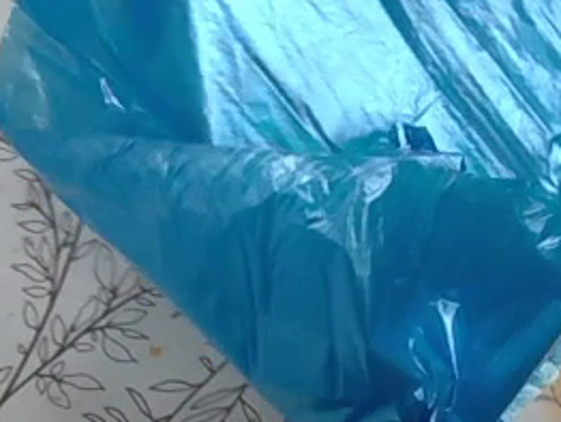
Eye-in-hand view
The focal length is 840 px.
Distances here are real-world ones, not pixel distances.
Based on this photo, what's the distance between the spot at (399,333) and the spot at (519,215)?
~2.3 centimeters
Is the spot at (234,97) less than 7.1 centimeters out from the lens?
No.
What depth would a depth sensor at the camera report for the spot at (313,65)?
The camera is 14.1 centimeters from the spot at (313,65).
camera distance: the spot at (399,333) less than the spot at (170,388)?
Yes.
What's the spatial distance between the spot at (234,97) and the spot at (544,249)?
They're about 5.5 centimeters apart.
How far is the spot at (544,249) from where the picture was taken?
The depth is 11.0 centimeters.
